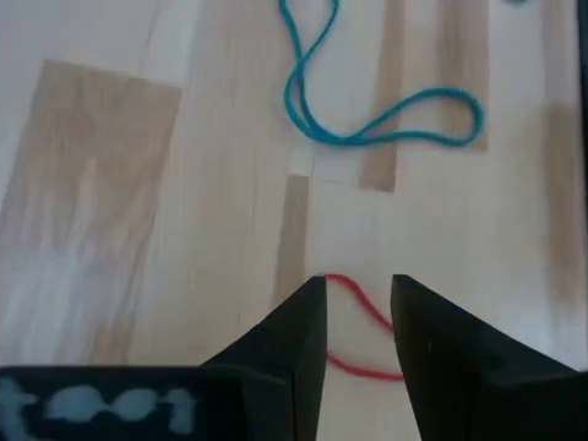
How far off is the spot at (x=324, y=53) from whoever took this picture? Approx. 167 millimeters.
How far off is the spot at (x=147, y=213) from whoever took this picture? Approx. 141 millimeters.
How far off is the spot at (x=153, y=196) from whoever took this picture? Approx. 143 millimeters.
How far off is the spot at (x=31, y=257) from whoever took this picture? Approx. 132 millimeters.
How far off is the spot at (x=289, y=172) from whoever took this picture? Approx. 153 millimeters.
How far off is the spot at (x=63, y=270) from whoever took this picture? Approx. 133 millimeters.
